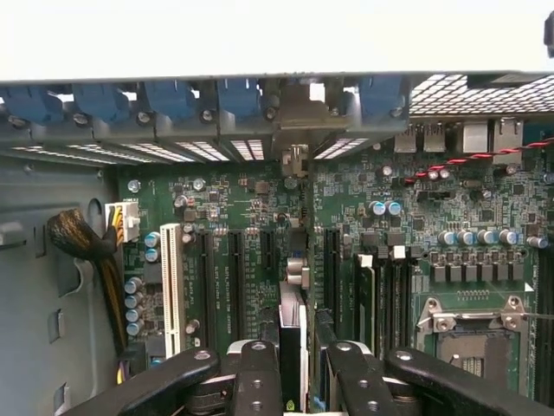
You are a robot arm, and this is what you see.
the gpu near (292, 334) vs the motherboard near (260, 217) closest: gpu
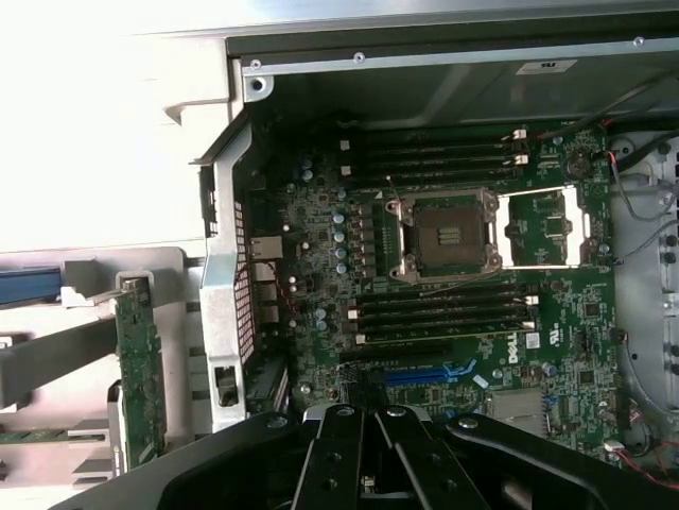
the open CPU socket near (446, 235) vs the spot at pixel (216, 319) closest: spot at pixel (216, 319)
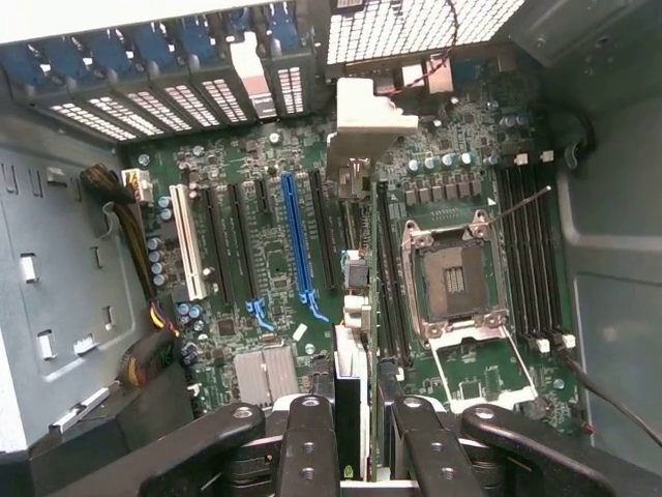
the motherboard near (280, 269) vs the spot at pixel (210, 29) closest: spot at pixel (210, 29)
